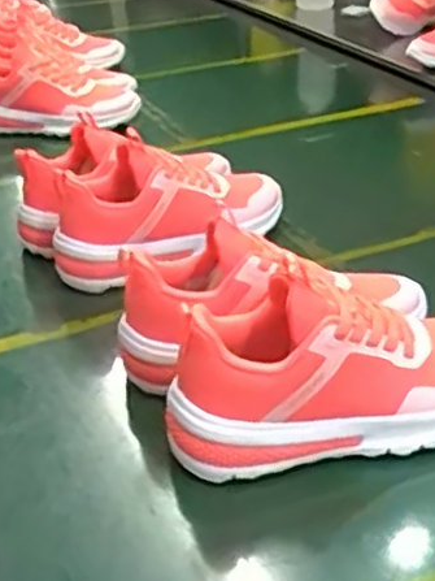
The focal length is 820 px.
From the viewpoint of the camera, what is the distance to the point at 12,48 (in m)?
1.138

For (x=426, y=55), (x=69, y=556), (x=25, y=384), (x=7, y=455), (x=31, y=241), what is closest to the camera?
(x=69, y=556)

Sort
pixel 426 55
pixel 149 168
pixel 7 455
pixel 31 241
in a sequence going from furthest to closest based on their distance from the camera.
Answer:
pixel 426 55 → pixel 31 241 → pixel 149 168 → pixel 7 455

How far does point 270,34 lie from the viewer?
1.579m

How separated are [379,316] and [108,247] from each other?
0.904ft

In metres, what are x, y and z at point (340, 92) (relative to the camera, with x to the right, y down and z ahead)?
(0.221, -0.354, 1.443)

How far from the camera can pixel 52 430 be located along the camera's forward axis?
2.006ft

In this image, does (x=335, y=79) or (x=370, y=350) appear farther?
(x=335, y=79)

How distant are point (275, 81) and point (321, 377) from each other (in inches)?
59.52

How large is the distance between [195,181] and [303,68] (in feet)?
2.691

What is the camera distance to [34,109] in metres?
1.099

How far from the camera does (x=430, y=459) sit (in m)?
0.554

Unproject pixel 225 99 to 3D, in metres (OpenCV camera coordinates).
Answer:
(0.020, -0.492, 2.083)

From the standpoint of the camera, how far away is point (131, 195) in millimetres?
762

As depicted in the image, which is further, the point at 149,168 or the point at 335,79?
the point at 335,79

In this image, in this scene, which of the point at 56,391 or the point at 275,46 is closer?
the point at 56,391

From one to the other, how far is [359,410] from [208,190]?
32.3cm

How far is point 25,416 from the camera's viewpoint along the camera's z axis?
2.049 feet

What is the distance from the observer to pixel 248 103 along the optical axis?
2.030 metres

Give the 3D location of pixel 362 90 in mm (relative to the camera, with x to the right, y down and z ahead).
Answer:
(248, -340, 1370)

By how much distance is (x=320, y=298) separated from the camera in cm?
53.1

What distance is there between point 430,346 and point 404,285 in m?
0.101

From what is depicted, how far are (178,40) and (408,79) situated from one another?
94.7 cm
